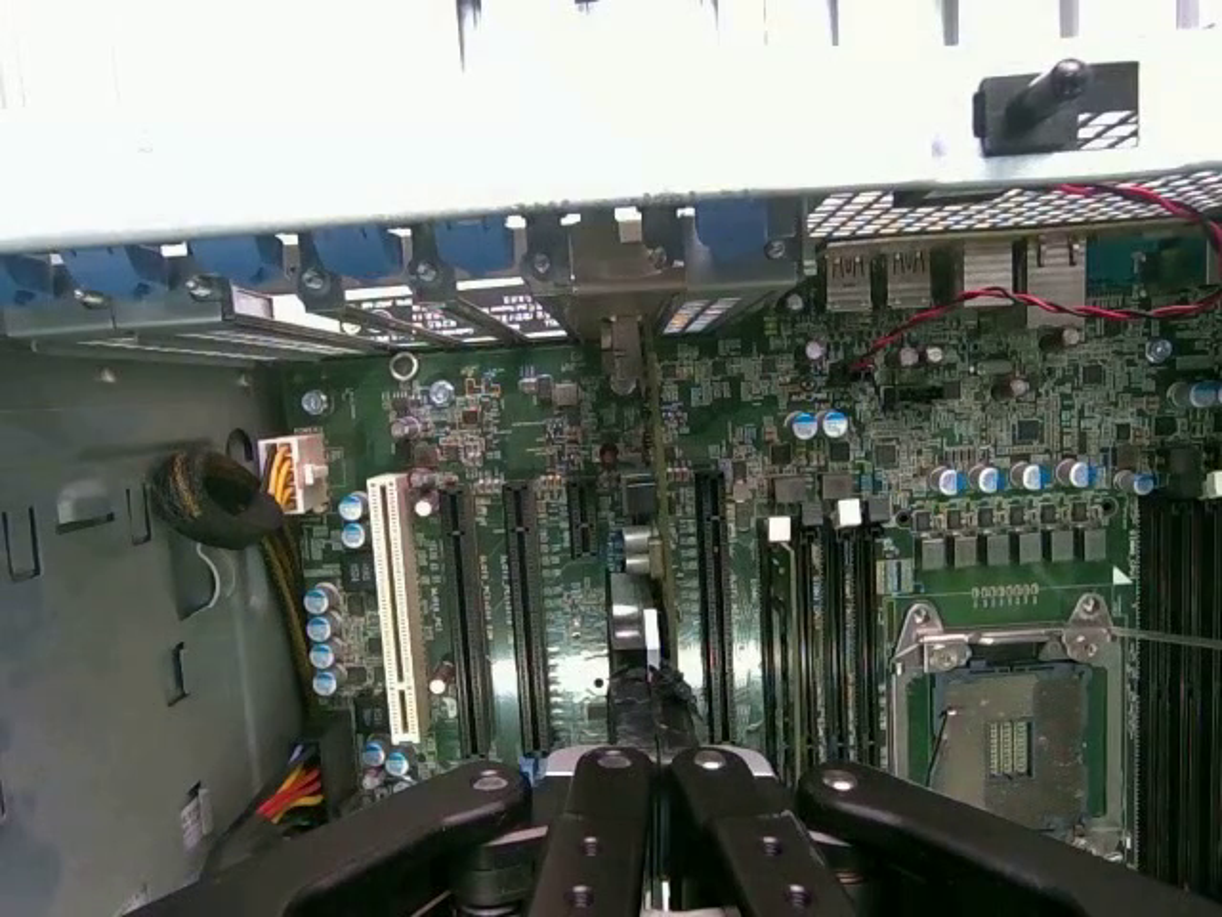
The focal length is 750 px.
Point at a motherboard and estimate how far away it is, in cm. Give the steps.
Location: (898, 564)
Opposite edges: (329, 493), (1208, 577)
Size in pixels = √((1208 − 329)² + (577 − 493)²) = 883 px
True size ≈ 28.6 cm
Distance from the camera = focal length × true size ÷ size in pixels = 750 × 28.6 ÷ 883 = 24.3 cm
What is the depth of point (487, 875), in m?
0.093
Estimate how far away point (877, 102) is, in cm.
8.9
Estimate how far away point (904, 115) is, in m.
0.089
